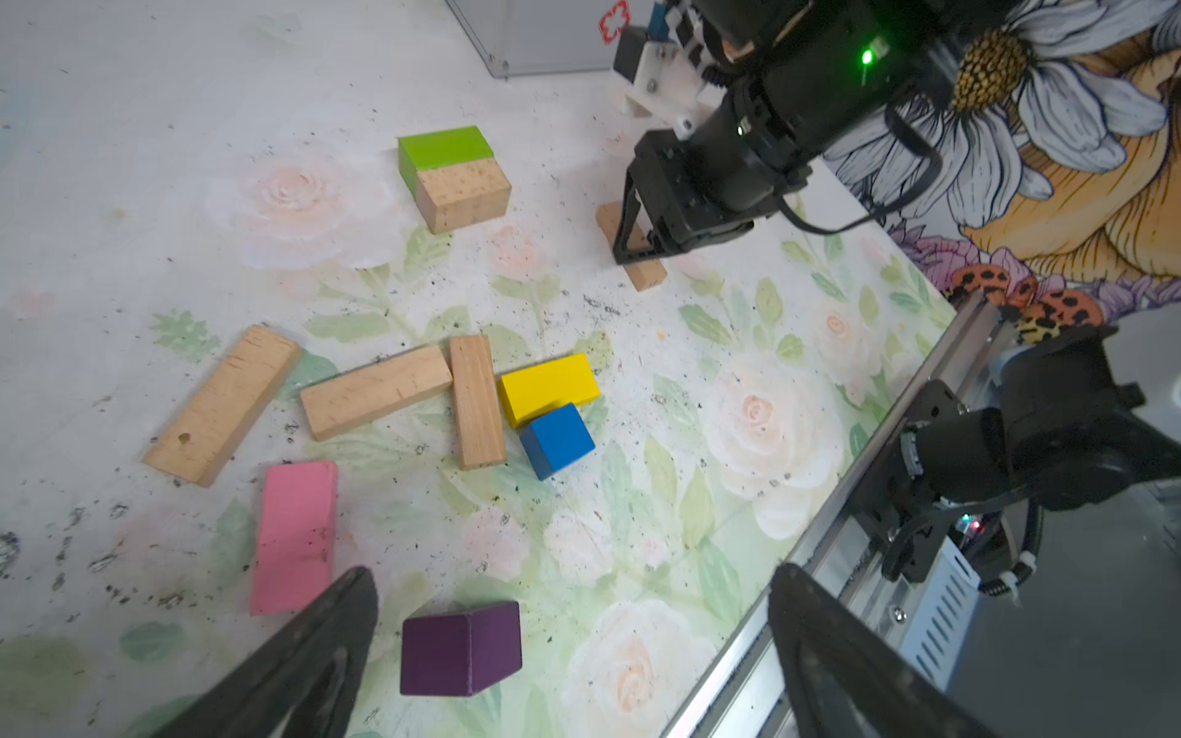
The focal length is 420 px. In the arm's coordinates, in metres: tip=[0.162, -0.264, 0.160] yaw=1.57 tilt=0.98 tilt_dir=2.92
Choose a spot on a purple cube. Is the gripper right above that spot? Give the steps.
Purple cube: at (461, 652)
Going straight down, the gripper lands at: (484, 592)
Offset right in the picture ≈ -0.012 m
Offset up in the picture ≈ -0.021 m
Picture right, in the arm's axes = (cos(yaw), sin(yaw)) = (cos(1.57), sin(1.57)) = (0.001, 1.000)
Picture up, in the arm's axes = (-sin(yaw), cos(yaw)) = (-1.000, 0.001)
Move = offset right · picture right + offset up · picture up = -0.012 · (0.001, 1.000) + (-0.021) · (-1.000, 0.001) = (0.021, -0.012) m
New position = tip + move = (0.162, -0.264) + (0.021, -0.012) = (0.183, -0.276) m
Length of the move = √(0.021² + (-0.012)²) = 0.024 m
Lined up (within 0.02 m)? 0.024 ≥ 0.02, so no
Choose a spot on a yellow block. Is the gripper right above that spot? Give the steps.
Yellow block: at (543, 388)
Going straight down, the gripper lands at: (484, 592)
Offset right in the picture ≈ 0.025 m
Offset up in the picture ≈ 0.107 m
Picture right, in the arm's axes = (cos(yaw), sin(yaw)) = (cos(1.57), sin(1.57)) = (0.001, 1.000)
Picture up, in the arm's axes = (-sin(yaw), cos(yaw)) = (-1.000, 0.001)
Move = offset right · picture right + offset up · picture up = 0.025 · (0.001, 1.000) + 0.107 · (-1.000, 0.001) = (-0.107, 0.025) m
New position = tip + move = (0.162, -0.264) + (-0.107, 0.025) = (0.055, -0.239) m
Length of the move = √((-0.107)² + 0.025²) = 0.110 m
Lined up (within 0.02 m)? 0.110 ≥ 0.02, so no
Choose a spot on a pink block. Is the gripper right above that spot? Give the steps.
Pink block: at (297, 531)
Going straight down, the gripper lands at: (484, 592)
Offset right in the picture ≈ -0.090 m
Offset up in the picture ≈ 0.025 m
Picture right, in the arm's axes = (cos(yaw), sin(yaw)) = (cos(1.57), sin(1.57)) = (0.001, 1.000)
Picture up, in the arm's axes = (-sin(yaw), cos(yaw)) = (-1.000, 0.001)
Move = offset right · picture right + offset up · picture up = -0.090 · (0.001, 1.000) + 0.025 · (-1.000, 0.001) = (-0.025, -0.090) m
New position = tip + move = (0.162, -0.264) + (-0.025, -0.090) = (0.137, -0.354) m
Length of the move = √((-0.025)² + (-0.090)²) = 0.093 m
Lined up (within 0.02 m)? 0.093 ≥ 0.02, so no
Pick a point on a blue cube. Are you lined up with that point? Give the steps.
Blue cube: at (555, 439)
Going straight down, the gripper lands at: (484, 592)
Offset right in the picture ≈ 0.029 m
Offset up in the picture ≈ 0.072 m
Picture right, in the arm's axes = (cos(yaw), sin(yaw)) = (cos(1.57), sin(1.57)) = (0.001, 1.000)
Picture up, in the arm's axes = (-sin(yaw), cos(yaw)) = (-1.000, 0.001)
Move = offset right · picture right + offset up · picture up = 0.029 · (0.001, 1.000) + 0.072 · (-1.000, 0.001) = (-0.072, 0.029) m
New position = tip + move = (0.162, -0.264) + (-0.072, 0.029) = (0.090, -0.235) m
Length of the move = √((-0.072)² + 0.029²) = 0.078 m
Lined up (within 0.02 m)? 0.078 ≥ 0.02, so no
